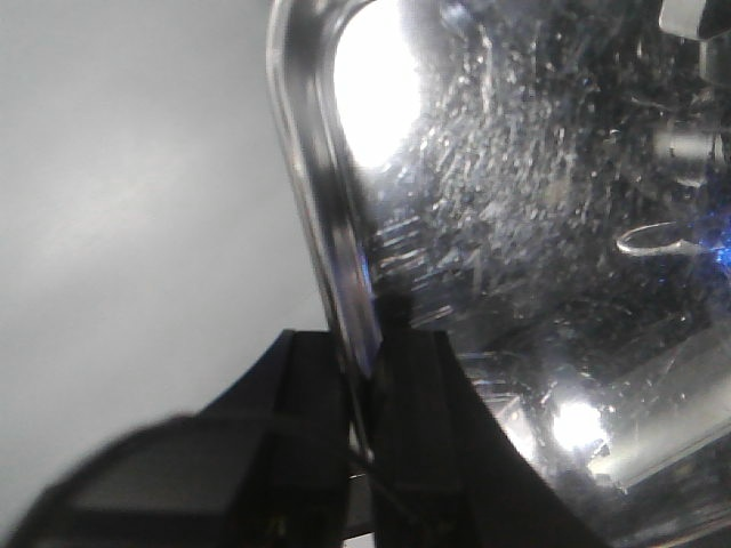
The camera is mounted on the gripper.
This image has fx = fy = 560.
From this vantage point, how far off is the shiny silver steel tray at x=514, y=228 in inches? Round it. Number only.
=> 5
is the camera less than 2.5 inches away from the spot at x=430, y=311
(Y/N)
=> N.
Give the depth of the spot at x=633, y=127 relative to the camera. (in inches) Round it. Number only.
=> 4
